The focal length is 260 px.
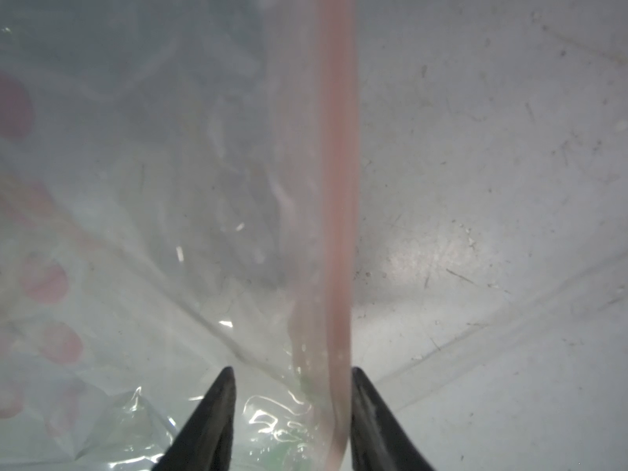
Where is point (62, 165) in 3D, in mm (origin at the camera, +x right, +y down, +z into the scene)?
(-115, -30, 113)

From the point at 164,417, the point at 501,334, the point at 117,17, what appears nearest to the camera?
the point at 117,17

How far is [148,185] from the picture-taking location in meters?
0.113

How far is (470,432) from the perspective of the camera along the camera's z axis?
5.62 inches

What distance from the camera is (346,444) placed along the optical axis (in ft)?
0.457

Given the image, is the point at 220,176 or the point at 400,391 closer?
the point at 220,176

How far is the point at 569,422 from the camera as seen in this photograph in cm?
13.5

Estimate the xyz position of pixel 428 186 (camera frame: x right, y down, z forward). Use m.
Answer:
(0.044, -0.018, 0.106)

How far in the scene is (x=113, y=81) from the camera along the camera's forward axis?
101mm

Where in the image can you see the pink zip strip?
(336, 244)

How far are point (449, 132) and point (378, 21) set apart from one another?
44mm

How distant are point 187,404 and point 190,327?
0.174 feet

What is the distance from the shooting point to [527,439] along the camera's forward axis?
14.0 cm

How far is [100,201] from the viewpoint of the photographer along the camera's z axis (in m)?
0.117

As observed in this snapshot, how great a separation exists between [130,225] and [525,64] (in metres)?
0.167

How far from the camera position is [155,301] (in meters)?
0.133

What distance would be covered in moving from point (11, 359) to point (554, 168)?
297 mm
